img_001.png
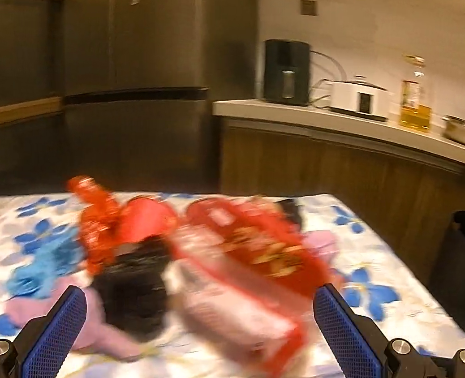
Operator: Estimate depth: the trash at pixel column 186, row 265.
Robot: 22.6 centimeters
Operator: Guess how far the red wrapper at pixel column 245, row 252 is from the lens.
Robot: 22.1 centimeters
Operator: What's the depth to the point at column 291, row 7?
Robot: 122.4 centimeters
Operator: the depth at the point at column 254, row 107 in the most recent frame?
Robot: 91.1 centimeters
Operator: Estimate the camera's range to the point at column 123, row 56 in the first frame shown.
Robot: 87.6 centimeters
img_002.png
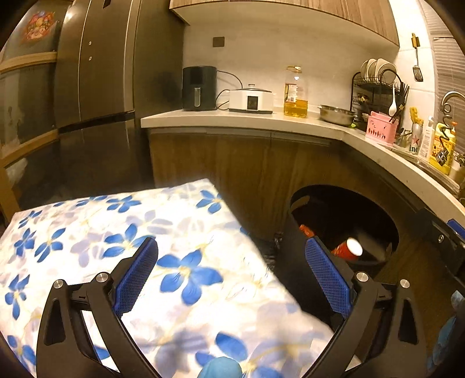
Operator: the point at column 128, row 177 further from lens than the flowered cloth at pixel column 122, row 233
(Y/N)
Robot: Y
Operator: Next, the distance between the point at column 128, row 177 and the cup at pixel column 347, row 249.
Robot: 94.1 centimeters
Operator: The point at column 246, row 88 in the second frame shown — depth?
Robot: 91.0 centimeters
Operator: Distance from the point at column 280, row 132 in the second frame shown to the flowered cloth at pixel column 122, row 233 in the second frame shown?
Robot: 71.5 centimeters
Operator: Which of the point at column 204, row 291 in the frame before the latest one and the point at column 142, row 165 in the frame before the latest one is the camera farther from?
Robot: the point at column 142, row 165 in the frame before the latest one
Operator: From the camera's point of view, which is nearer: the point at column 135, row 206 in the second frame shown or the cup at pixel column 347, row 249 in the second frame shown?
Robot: the cup at pixel column 347, row 249 in the second frame shown
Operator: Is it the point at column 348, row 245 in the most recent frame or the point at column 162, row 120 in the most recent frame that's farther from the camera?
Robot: the point at column 162, row 120 in the most recent frame
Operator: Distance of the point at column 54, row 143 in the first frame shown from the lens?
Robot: 115.6 centimeters
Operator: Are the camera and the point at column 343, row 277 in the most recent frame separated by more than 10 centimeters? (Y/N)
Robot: N
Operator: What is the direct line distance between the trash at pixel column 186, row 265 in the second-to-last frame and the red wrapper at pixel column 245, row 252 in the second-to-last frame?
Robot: 5.3 centimeters
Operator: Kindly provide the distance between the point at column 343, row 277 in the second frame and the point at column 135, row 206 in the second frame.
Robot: 42.8 centimeters
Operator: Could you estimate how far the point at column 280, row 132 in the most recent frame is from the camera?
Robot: 75.1 centimeters
